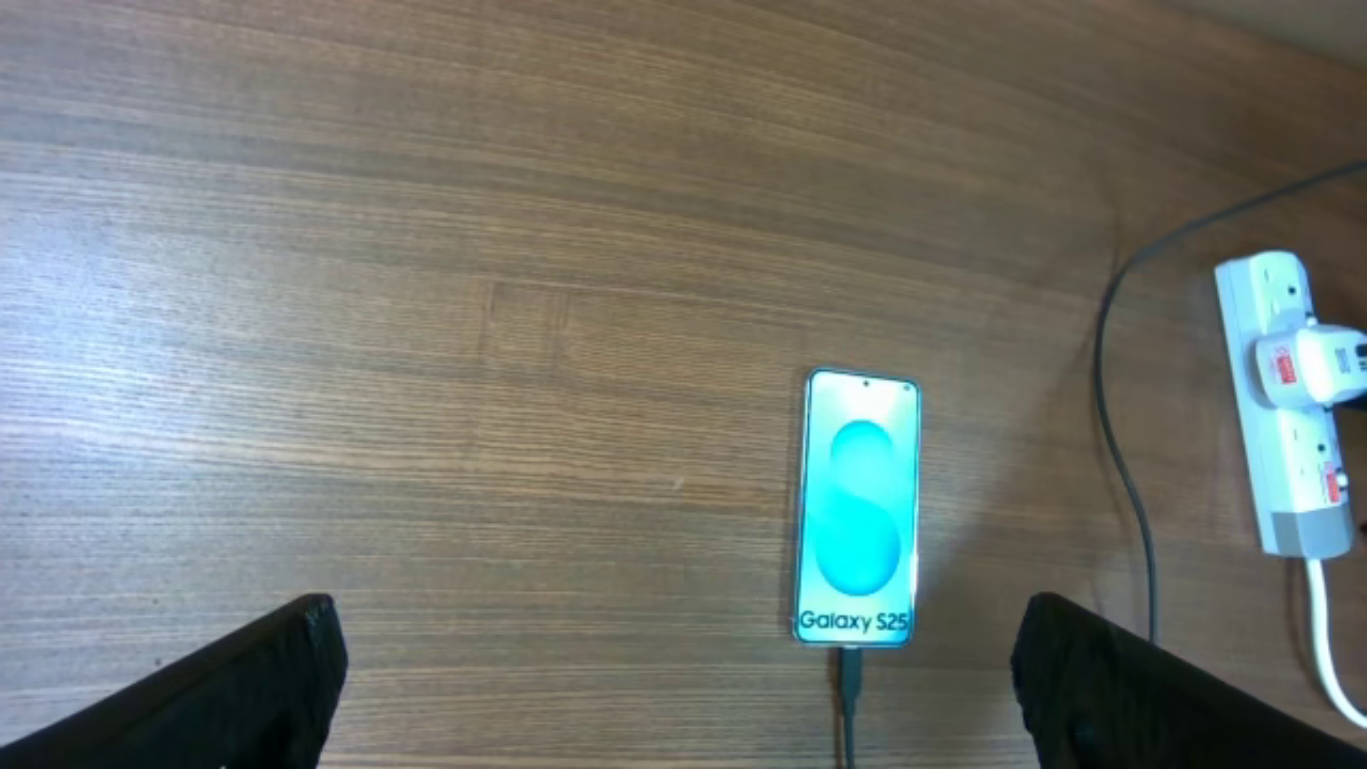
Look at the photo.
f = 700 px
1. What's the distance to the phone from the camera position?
38.3cm.
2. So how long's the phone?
14.5cm.
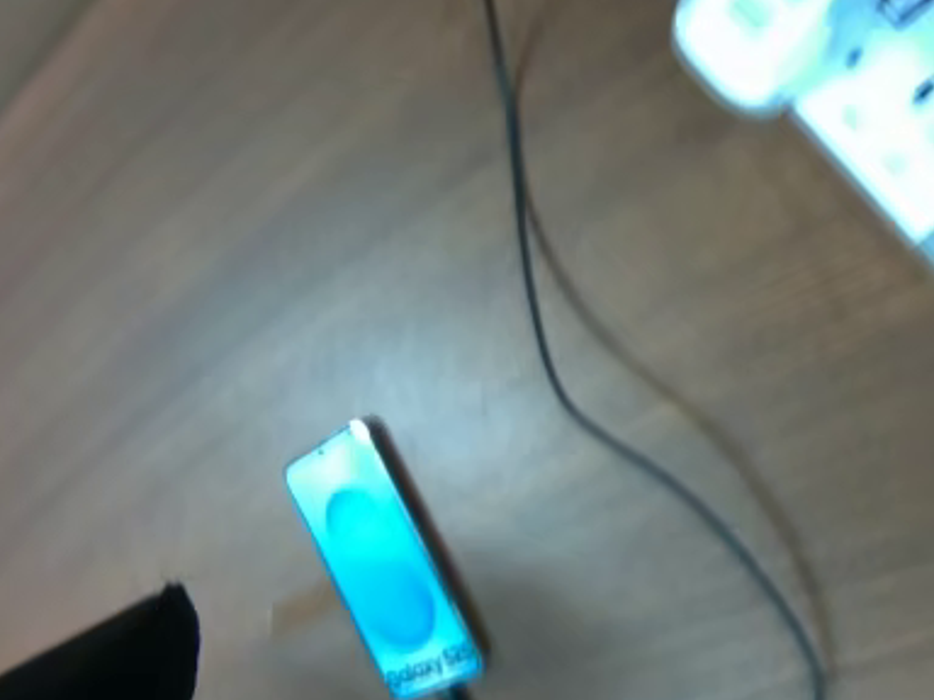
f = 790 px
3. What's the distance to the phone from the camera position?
42.6cm.
